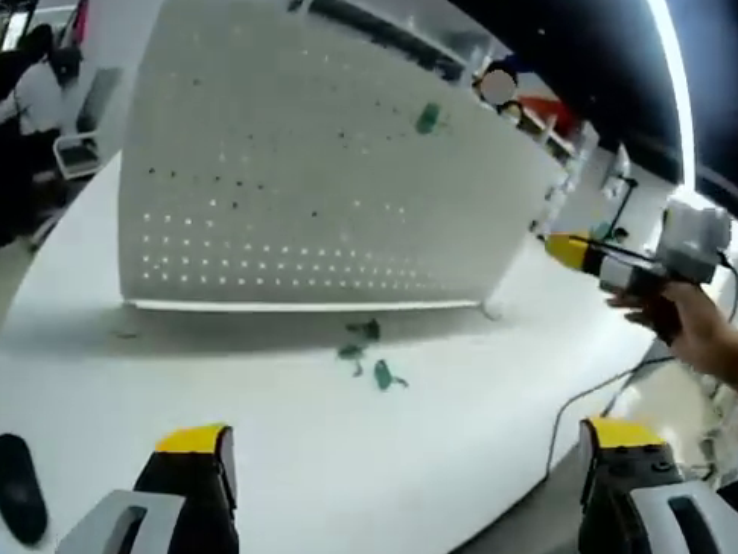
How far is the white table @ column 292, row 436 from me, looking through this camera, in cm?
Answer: 29.4 centimetres
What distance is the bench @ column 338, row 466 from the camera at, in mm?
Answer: 281 millimetres
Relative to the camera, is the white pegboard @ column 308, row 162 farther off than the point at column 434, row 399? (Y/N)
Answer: N
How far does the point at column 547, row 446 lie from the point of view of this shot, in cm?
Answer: 37.4 centimetres
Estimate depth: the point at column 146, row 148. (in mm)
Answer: 254 millimetres
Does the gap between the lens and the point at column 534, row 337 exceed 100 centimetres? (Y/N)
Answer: N
